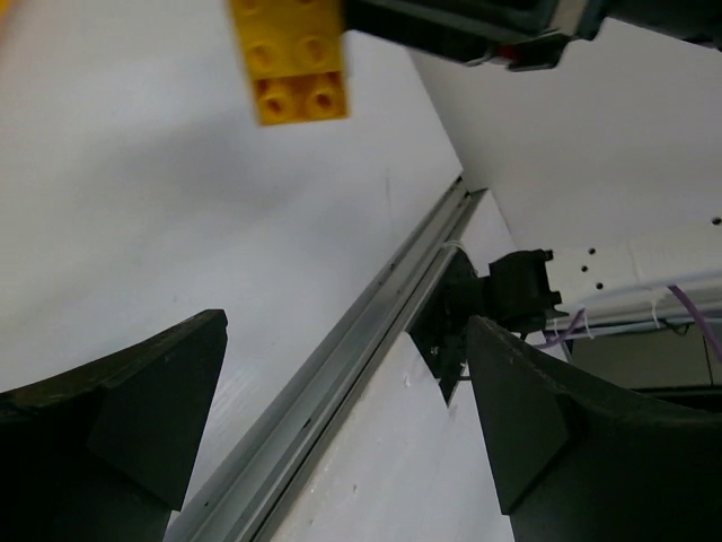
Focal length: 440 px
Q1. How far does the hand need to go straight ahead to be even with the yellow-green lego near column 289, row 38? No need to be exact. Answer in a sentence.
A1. The approach-axis offset between the TCP and the yellow-green lego near column 289, row 38 is 5 centimeters.

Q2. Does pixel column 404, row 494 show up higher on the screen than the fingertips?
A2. No.

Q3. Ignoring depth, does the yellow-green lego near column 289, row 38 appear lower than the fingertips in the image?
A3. No.

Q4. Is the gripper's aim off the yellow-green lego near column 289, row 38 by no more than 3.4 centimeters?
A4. No

